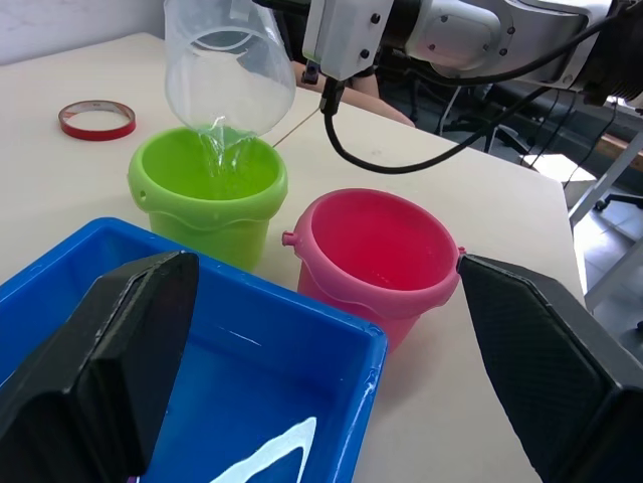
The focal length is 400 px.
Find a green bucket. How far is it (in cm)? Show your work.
Location: (217, 215)
Edges: (133, 156), (274, 214)
Apparent span = √((274 − 133)² + (214 − 156)²) = 152 px
Real span ≈ 11.4 cm
Depth = focal length × real span / apparent span = 400 × 11.4 / 152 = 30.0 cm
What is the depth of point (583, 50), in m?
0.280
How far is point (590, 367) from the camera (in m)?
0.059
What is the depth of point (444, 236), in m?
0.301
